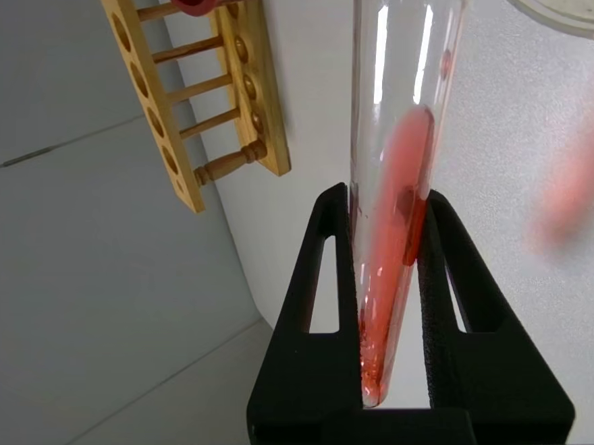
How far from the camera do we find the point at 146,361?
0.690 meters

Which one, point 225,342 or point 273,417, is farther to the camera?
point 225,342

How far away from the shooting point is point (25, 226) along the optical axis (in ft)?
1.667

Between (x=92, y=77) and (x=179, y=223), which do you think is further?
(x=179, y=223)

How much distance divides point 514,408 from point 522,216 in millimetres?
141

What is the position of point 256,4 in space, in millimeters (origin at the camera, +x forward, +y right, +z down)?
(283, -25, -142)

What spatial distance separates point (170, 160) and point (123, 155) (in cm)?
23.0

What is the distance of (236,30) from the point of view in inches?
12.03

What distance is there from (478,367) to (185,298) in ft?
2.122

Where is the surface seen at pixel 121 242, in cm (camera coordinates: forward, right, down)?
(58.2, -22.1, 2.5)

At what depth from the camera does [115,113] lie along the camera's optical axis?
50.3 centimetres

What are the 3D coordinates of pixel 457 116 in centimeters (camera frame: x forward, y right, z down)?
(19.0, 7.3, -4.8)

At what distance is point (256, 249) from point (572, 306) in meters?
0.450

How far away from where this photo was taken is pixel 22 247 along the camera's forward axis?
0.516 m

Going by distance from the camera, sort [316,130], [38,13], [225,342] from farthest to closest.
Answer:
[225,342], [38,13], [316,130]

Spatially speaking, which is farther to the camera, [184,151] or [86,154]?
[86,154]

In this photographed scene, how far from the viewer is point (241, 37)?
1.017ft

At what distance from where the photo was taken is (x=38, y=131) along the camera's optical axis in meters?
0.472

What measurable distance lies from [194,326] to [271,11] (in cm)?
55.2

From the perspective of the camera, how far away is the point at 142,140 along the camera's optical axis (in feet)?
1.753

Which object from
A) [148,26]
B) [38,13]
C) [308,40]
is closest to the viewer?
[308,40]

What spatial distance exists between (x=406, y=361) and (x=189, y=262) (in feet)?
1.289

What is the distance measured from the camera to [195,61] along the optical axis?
1.474 feet
